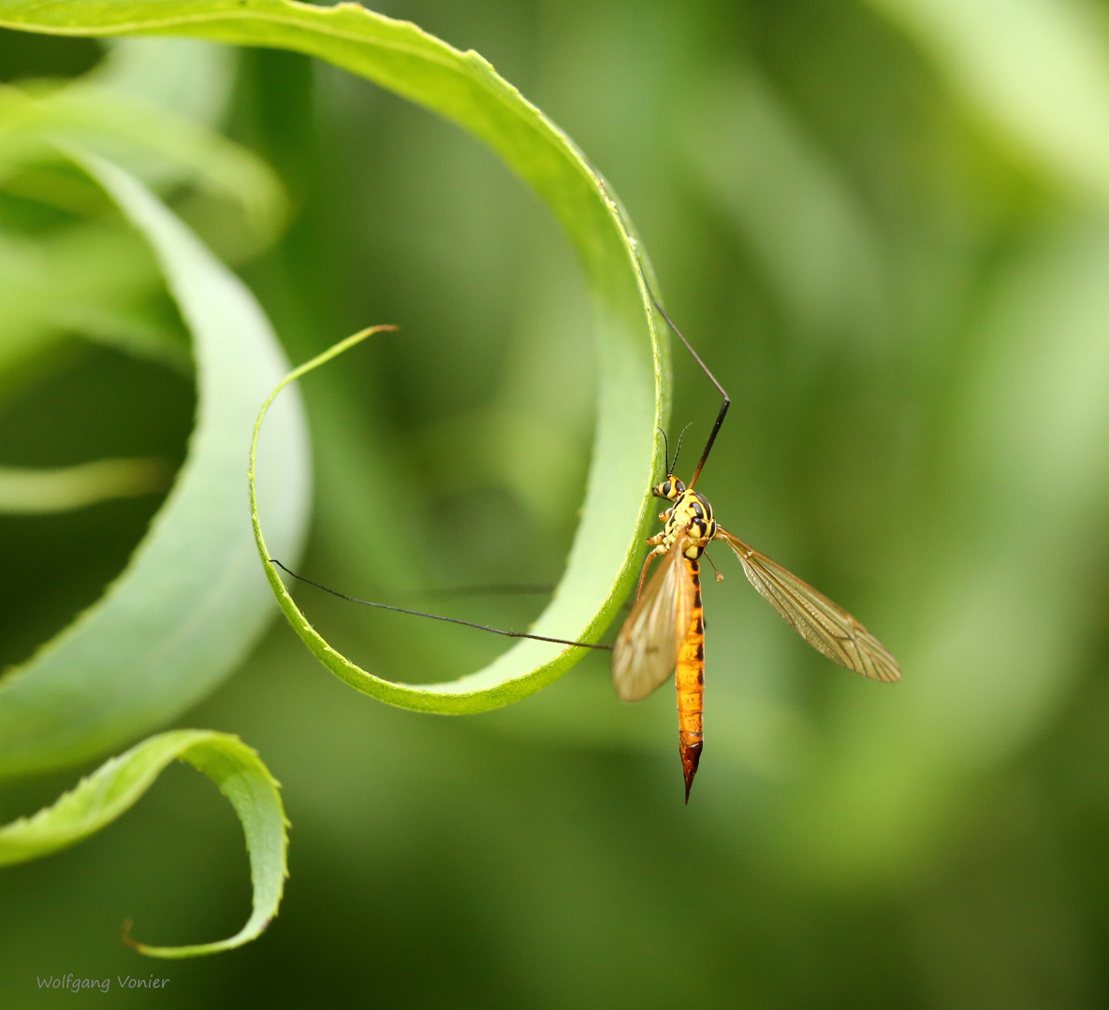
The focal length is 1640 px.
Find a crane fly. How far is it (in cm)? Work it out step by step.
Position in the image: (683, 613)
Opposite edges: (648, 290), (688, 800)
Size in pixels = sqrt((688 - 648)**2 + (800 - 290)**2) = 512 px
Real size ~ 2.8 cm
Depth = focal length * real size / size in pixels = 1640 * 2.8 / 512 = 9.0 cm
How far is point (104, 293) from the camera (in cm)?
8.4
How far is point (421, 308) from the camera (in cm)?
12.0
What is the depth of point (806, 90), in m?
0.120
